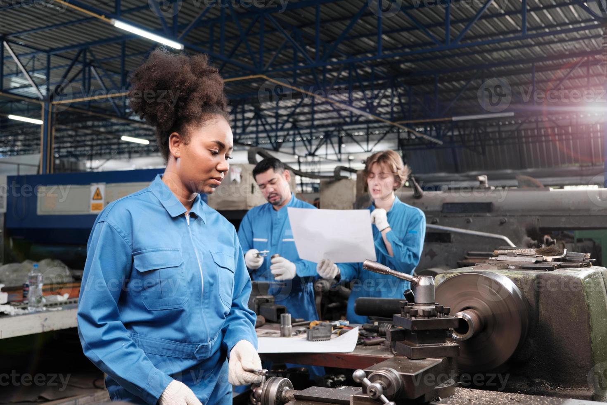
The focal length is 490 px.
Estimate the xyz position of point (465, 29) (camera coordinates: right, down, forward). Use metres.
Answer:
(1.96, -2.09, 5.90)

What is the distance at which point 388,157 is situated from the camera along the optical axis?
228 centimetres

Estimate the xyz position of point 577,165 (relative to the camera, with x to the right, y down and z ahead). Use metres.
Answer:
(6.33, -0.85, 11.29)

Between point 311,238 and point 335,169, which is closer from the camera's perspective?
point 311,238

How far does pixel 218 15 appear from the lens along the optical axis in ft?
23.6

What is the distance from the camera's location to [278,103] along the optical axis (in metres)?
11.6

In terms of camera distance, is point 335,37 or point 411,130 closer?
point 335,37

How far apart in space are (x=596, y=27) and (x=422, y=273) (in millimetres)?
4998

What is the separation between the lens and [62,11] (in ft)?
22.2

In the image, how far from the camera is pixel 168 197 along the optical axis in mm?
1110

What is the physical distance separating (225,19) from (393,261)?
572cm

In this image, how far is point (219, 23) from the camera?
23.9 ft

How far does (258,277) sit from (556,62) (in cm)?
845

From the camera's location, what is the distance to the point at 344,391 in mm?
951

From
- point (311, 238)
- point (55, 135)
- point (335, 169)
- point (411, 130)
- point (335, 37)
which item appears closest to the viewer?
point (311, 238)

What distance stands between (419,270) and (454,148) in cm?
982

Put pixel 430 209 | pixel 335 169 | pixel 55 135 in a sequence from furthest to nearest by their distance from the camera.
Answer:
pixel 55 135
pixel 335 169
pixel 430 209

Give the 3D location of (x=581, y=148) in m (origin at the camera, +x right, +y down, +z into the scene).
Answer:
(6.76, -1.30, 11.91)

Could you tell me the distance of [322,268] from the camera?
2.08 meters

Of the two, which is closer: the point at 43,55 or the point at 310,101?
the point at 43,55

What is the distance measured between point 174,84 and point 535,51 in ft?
28.4

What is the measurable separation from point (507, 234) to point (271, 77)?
16.0 feet

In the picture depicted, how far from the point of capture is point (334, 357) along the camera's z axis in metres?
1.55
